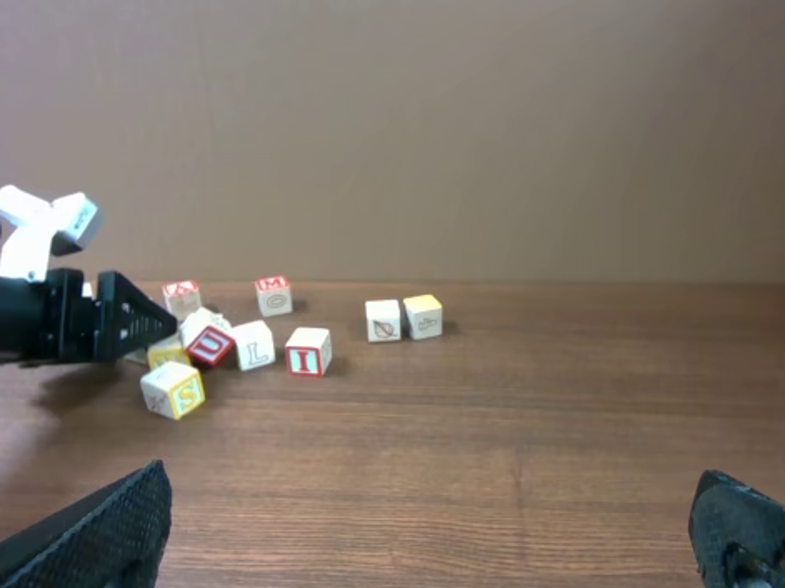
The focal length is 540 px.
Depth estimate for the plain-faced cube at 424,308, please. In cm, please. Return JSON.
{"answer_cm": 51}

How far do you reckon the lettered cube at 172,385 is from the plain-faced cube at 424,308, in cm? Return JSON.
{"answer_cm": 22}

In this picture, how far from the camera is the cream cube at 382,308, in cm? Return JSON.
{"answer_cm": 50}

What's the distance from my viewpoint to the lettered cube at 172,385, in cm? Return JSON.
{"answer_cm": 39}

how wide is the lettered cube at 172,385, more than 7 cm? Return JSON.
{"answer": false}

